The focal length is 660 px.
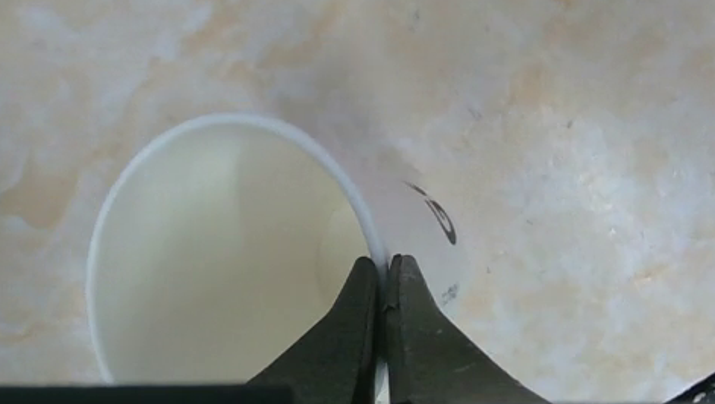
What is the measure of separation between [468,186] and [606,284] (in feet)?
0.28

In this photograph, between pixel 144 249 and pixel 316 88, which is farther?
pixel 316 88

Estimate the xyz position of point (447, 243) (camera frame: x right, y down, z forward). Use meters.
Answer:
(0.043, 0.020, 0.314)

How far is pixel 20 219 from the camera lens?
0.993ft

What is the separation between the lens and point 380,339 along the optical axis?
0.11 m

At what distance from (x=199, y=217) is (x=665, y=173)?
0.24m

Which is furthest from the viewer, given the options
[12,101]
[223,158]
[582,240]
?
[582,240]

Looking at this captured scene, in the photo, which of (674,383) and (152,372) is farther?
(674,383)

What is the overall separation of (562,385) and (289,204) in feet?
0.65

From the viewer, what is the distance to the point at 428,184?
0.31 metres

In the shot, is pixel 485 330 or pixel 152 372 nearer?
pixel 152 372

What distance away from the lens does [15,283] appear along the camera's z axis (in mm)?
306

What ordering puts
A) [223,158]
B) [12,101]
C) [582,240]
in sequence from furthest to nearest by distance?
[582,240] > [12,101] > [223,158]

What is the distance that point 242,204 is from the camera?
0.620 ft

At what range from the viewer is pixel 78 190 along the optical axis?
0.994ft

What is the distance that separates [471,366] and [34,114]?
27.3 centimetres

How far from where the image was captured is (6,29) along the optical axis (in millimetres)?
294

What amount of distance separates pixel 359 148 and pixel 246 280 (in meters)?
0.12

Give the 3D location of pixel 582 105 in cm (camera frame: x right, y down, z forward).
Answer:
(10.9, -4.7, 31.3)

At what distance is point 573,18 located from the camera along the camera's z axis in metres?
0.31

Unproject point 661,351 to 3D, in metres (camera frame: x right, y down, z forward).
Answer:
(0.155, 0.076, 0.328)

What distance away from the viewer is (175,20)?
0.978 feet
